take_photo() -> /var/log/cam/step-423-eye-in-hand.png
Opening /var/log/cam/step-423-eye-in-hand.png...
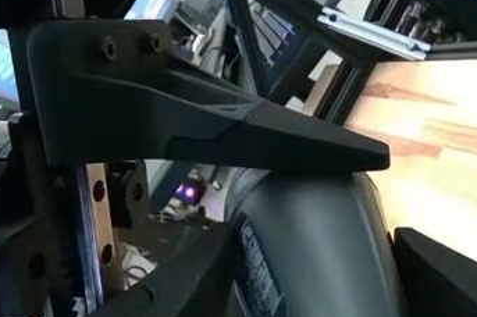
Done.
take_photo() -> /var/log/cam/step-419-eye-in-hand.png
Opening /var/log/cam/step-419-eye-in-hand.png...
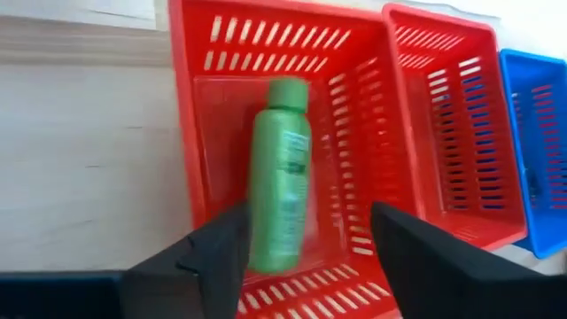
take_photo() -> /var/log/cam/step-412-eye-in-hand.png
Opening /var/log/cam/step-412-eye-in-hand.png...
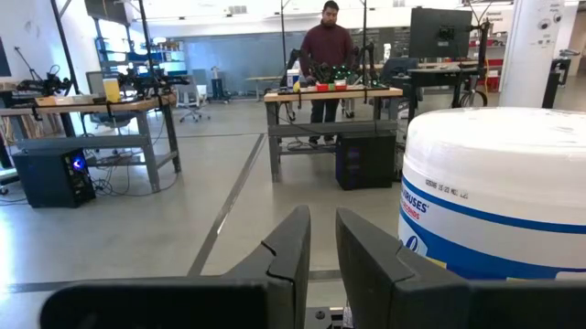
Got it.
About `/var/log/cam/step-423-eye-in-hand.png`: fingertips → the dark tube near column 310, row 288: 2.9 centimetres.
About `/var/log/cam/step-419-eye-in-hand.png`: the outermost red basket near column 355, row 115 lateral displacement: 3.3 centimetres right.
